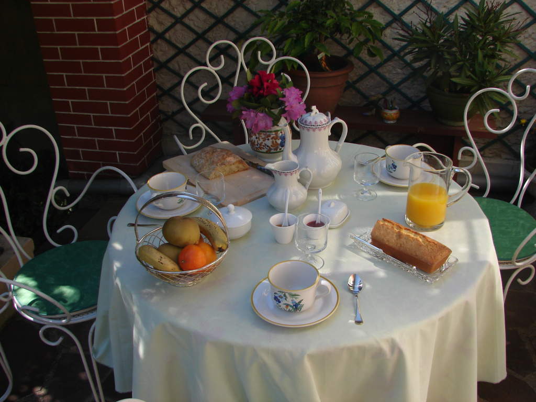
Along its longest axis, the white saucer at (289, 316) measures 20cm.
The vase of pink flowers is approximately 29cm in width.
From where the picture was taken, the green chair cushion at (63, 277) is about 218cm away.
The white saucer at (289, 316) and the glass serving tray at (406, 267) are 35cm apart.
